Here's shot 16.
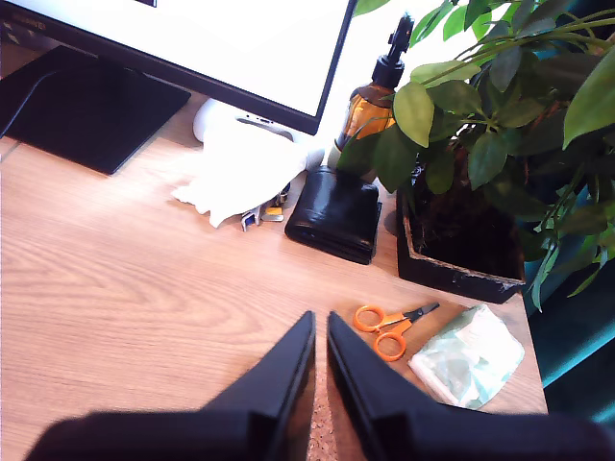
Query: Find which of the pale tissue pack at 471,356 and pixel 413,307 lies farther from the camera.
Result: pixel 413,307
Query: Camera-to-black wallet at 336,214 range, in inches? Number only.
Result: 18.1
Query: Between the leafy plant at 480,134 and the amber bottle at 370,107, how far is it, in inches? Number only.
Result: 6.2
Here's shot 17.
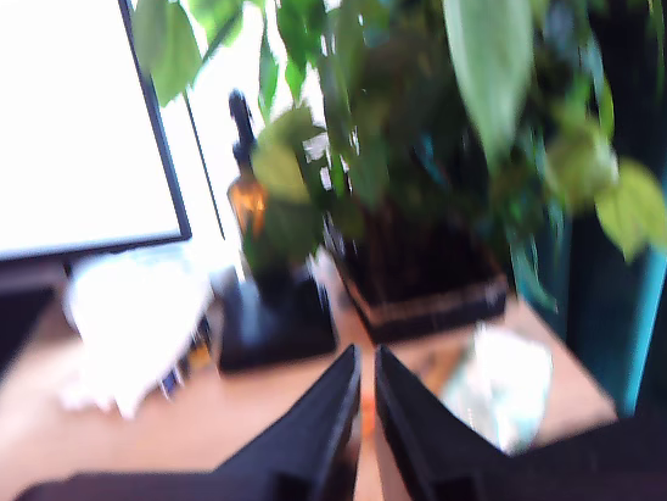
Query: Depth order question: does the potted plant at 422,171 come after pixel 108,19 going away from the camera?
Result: Yes
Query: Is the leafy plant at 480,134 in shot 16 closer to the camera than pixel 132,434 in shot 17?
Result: Yes
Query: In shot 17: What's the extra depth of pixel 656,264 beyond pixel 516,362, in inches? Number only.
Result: 6.9
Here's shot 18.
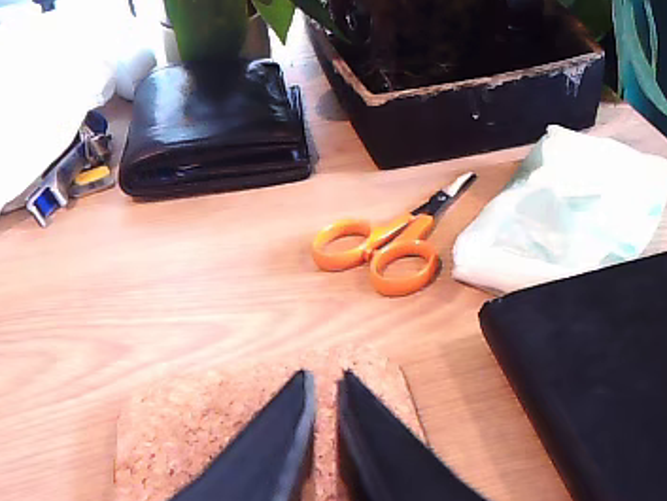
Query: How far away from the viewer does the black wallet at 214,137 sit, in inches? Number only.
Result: 16.5
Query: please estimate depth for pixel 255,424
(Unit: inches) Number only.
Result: 4.4
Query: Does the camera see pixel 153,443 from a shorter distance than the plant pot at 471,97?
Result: Yes
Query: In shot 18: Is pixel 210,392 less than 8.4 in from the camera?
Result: No
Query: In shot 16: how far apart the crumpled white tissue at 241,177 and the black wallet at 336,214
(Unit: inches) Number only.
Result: 4.2
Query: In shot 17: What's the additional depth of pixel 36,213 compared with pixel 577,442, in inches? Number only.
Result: 2.9
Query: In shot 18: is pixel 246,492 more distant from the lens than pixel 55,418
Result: No
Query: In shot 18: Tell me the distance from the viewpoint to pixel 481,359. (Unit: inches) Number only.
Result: 12.3
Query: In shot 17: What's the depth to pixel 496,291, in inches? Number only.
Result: 17.4
